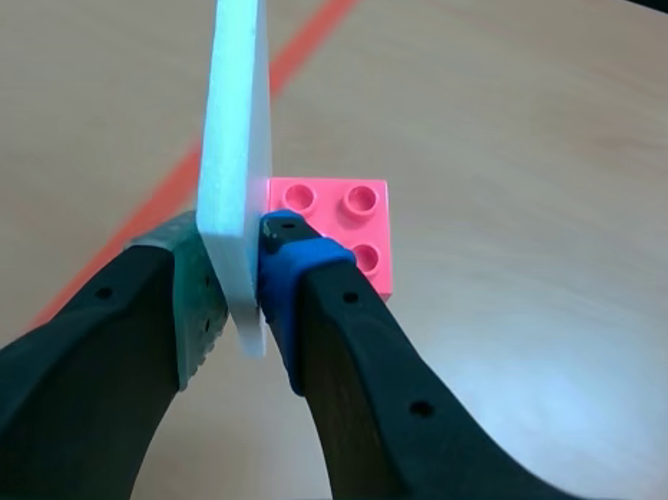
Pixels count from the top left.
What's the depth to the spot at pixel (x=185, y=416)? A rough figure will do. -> 26 cm
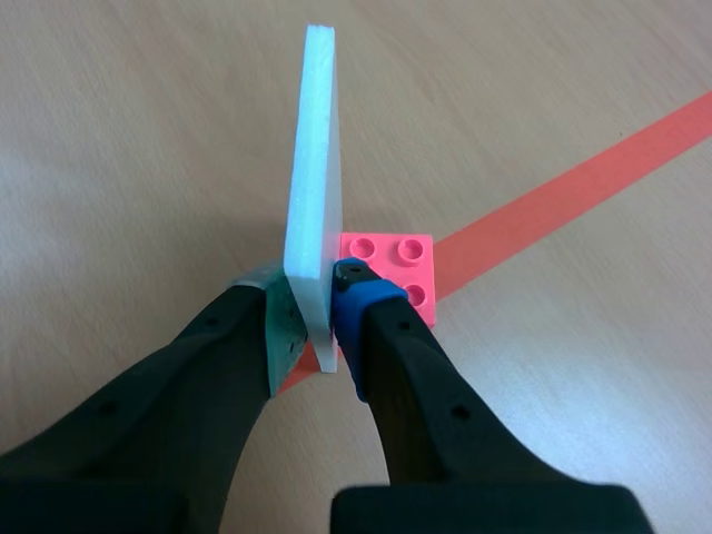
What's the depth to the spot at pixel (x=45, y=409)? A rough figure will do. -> 14 cm
